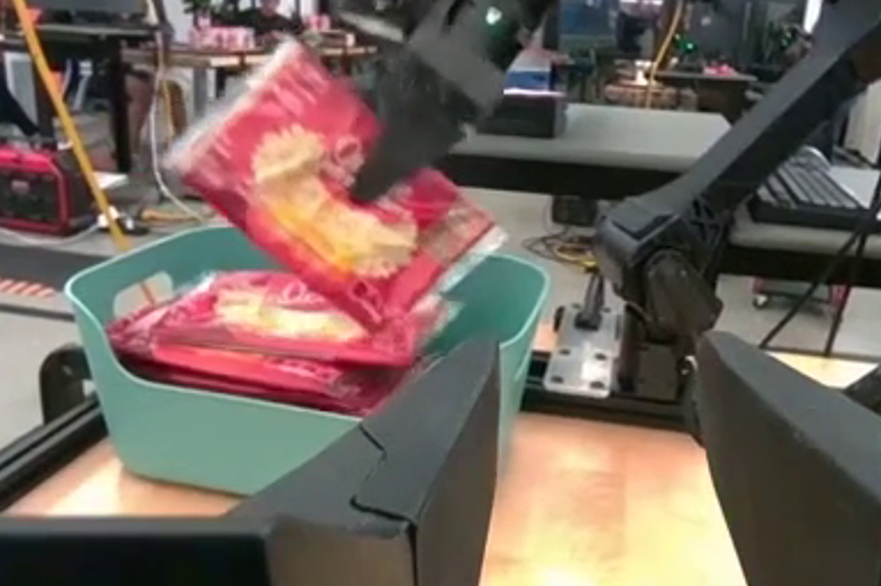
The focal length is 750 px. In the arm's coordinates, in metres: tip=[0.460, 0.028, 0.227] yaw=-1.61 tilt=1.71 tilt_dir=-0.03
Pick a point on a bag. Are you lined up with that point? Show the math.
Bag: pixel (320, 189)
Spot straight below the gripper: below the image
Offset right in the image: about -0.126 m
Offset up in the image: about 0.309 m
Image right, in the arm's axes = (cos(yaw), sin(yaw)) = (cos(-1.61), sin(-1.61)) = (-0.039, -0.999)
Image up, in the arm's axes = (-sin(yaw), cos(yaw)) = (0.999, -0.039)
Move = offset right * image right + offset up * image up = -0.126 * (-0.039, -0.999) + 0.309 * (0.999, -0.039) = (0.314, 0.114) m
Target = tip + move = (0.460, 0.028) + (0.314, 0.114) = (0.774, 0.142) m
Length of the move = sqrt(0.314^2 + 0.114^2) = 0.334 m
Lined up (within 0.02 m)? 0.334 >= 0.02, so no
